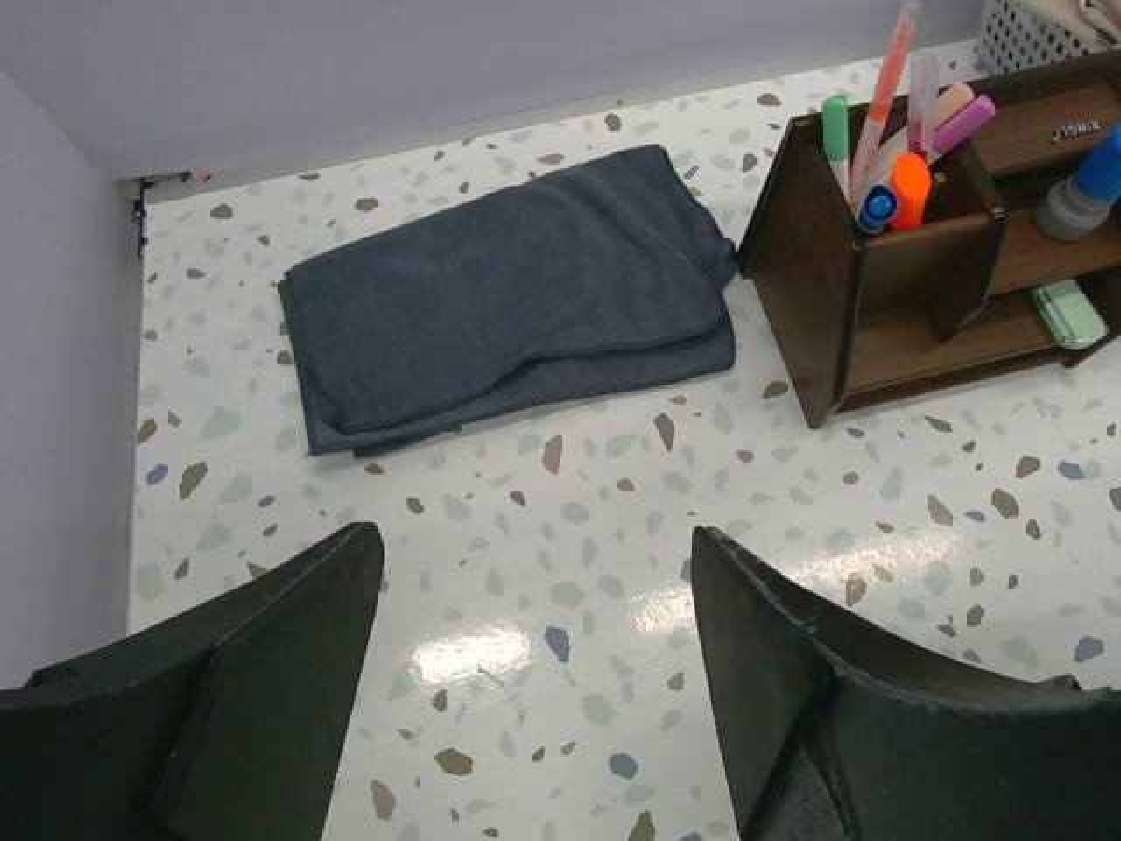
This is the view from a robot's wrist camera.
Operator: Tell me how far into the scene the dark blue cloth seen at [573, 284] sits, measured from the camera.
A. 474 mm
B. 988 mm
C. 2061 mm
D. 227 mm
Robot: A.
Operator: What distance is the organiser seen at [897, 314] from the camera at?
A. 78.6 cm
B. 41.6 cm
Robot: B.
